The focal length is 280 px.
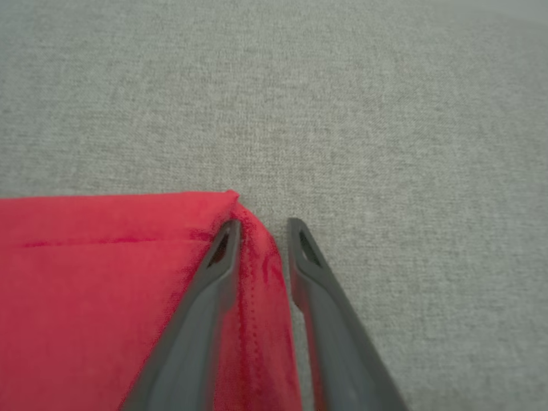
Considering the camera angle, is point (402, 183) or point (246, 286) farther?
point (402, 183)

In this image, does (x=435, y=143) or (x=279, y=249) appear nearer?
(x=279, y=249)

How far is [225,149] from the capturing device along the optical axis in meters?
0.112

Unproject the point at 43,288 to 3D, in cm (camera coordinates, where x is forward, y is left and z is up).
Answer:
(7.8, 6.9, -2.5)

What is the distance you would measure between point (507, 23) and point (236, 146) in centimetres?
21.7

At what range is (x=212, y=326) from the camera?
0.063m

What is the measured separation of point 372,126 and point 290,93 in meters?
0.040

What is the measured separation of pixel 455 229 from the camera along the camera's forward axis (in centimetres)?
11.7

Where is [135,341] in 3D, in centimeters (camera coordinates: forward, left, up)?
(7.8, 4.0, -3.9)

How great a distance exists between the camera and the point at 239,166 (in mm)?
110

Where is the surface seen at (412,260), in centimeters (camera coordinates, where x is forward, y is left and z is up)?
(10.8, -5.1, -2.0)

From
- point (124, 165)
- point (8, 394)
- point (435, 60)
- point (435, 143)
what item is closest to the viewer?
point (8, 394)

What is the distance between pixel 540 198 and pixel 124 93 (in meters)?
0.190

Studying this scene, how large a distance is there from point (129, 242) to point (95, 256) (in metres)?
0.011

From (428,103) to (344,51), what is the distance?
0.049m

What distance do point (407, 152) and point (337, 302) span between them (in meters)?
0.088

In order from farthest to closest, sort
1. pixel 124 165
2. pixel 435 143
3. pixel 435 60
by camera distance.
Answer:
pixel 435 60 > pixel 435 143 > pixel 124 165

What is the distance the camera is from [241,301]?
8.8cm

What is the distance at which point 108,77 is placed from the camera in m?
0.116

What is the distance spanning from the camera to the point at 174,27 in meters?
0.136

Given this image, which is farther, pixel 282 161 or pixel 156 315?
pixel 282 161

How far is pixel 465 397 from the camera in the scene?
0.094 meters

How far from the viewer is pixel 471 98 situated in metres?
0.150
